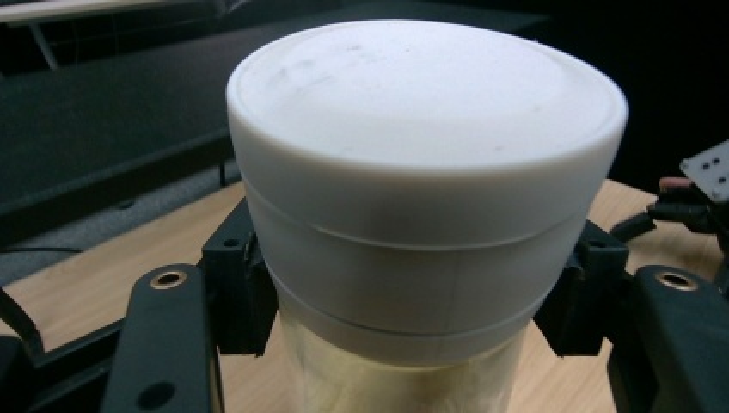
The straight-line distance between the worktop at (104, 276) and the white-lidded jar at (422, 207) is 0.410 metres.
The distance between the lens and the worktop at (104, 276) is 0.358 metres.
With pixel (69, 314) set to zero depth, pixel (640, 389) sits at -0.259 metres.
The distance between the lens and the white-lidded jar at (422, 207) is 0.049 metres.
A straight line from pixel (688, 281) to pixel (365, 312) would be 0.061 metres long.
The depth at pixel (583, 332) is 0.081 metres.
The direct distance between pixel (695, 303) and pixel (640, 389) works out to 0.018 metres.
